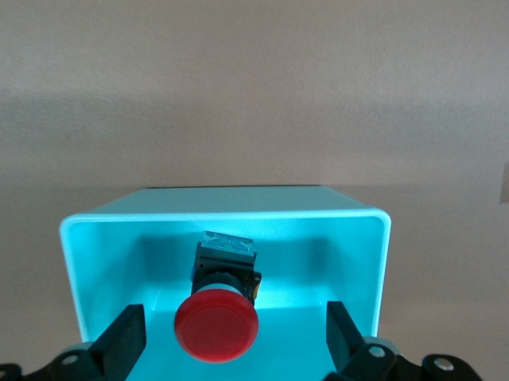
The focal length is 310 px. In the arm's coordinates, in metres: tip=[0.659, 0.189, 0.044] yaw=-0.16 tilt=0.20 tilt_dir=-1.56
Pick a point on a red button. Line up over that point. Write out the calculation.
Red button: at (217, 328)
Going straight down, the gripper lands at: (237, 310)
Gap right in the picture ≈ -0.008 m
Gap up in the picture ≈ 0.011 m, ignoring height (the point only appears below the landing spot because of the viewpoint)
Picture right, in the arm's axes = (cos(yaw), sin(yaw)) = (cos(-0.16), sin(-0.16)) = (0.987, -0.159)
Picture up, in the arm's axes = (-sin(yaw), cos(yaw)) = (0.159, 0.987)
Move = gap right × picture right + gap up × picture up = -0.008 × (0.987, -0.159) + 0.011 × (0.159, 0.987) = (-0.006, 0.012) m
New position = tip + move = (0.659, 0.189) + (-0.006, 0.012) = (0.653, 0.201) m
Distance to move = √((-0.006)² + 0.012²) = 0.013 m
Lined up to begin with (within 0.02 m)? 0.013 < 0.02, so yes
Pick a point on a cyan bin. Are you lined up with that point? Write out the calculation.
Cyan bin: at (223, 213)
Going straight down, the gripper lands at: (237, 310)
Gap right in the picture ≈ -0.004 m
Gap up in the picture ≈ 0.061 m
Picture right, in the arm's axes = (cos(yaw), sin(yaw)) = (cos(-0.16), sin(-0.16)) = (0.987, -0.159)
Picture up, in the arm's axes = (-sin(yaw), cos(yaw)) = (0.159, 0.987)
Move = gap right × picture right + gap up × picture up = -0.004 × (0.987, -0.159) + 0.061 × (0.159, 0.987) = (0.006, 0.061) m
New position = tip + move = (0.659, 0.189) + (0.006, 0.061) = (0.665, 0.250) m
Distance to move = √(0.006² + 0.061²) = 0.061 m
Lined up (within 0.02 m)? 0.061 ≥ 0.02, so no
